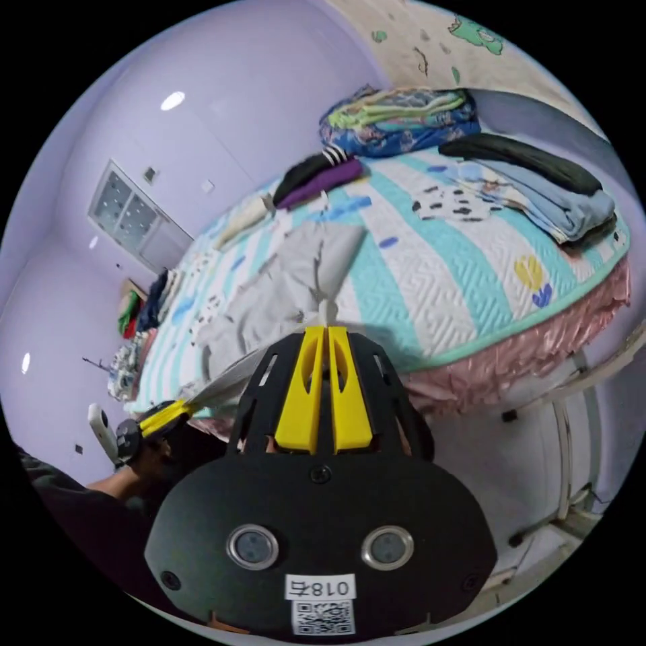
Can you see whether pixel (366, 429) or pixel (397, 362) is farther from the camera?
The farther one is pixel (397, 362).
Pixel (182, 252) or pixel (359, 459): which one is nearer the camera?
I'd say pixel (359, 459).
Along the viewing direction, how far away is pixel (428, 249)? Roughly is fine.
Approximately 27 cm.
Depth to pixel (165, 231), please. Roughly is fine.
The camera is 149 cm from pixel (165, 231).
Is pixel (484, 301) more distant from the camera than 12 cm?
yes
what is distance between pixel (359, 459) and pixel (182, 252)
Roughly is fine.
About 258 cm, straight-line.
